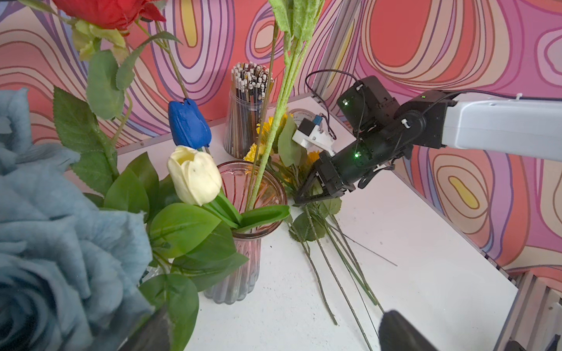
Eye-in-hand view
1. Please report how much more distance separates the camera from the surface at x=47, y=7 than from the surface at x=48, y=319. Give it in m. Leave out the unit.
0.078
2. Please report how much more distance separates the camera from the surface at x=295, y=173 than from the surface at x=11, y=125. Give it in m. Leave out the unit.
0.396
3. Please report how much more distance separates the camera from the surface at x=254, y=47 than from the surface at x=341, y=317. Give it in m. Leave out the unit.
0.191
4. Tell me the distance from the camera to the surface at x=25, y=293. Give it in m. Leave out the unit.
0.077
